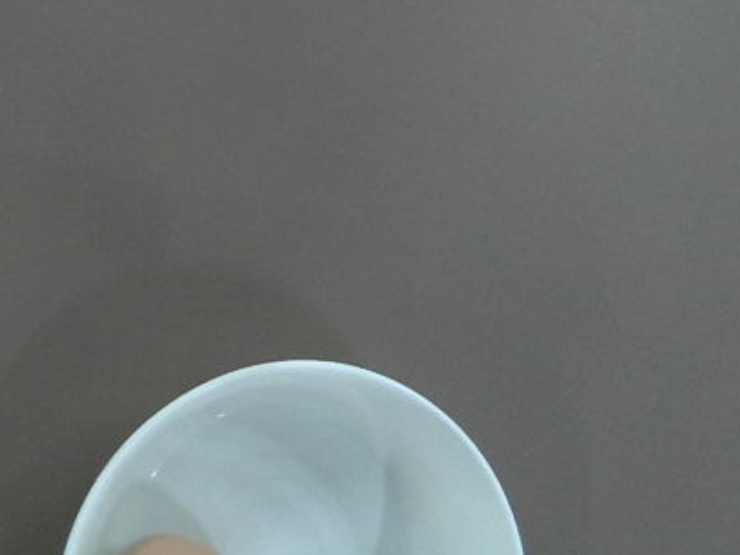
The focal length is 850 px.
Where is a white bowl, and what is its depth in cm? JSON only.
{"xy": [322, 475], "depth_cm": 25.8}
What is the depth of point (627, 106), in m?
0.296
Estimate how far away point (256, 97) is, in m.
0.276
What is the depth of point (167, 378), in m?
0.258
